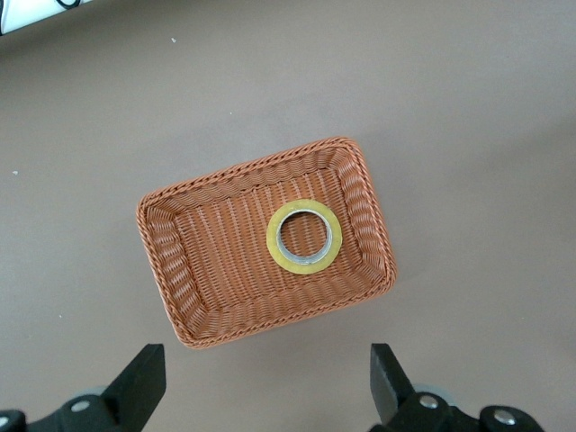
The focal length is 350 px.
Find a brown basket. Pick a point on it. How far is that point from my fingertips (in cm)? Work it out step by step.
Where the fingertips would meet: pixel (268, 351), depth ≈ 16.4 cm
Brown basket: pixel (225, 290), depth ≈ 56.8 cm
Forward = object depth - fingertip depth = 56.8 - 16.4 = 40.4 cm
Right of the fingertips ≈ -9.6 cm
Down from the fingertips ≈ 5.2 cm
Distance = sqrt(forward^2 + right^2 + down^2) = sqrt(40.4^2 + (-9.6)^2 + 5.2^2) = 41.8 cm
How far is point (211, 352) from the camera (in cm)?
57.5
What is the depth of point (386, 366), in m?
0.127
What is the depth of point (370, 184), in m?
0.502
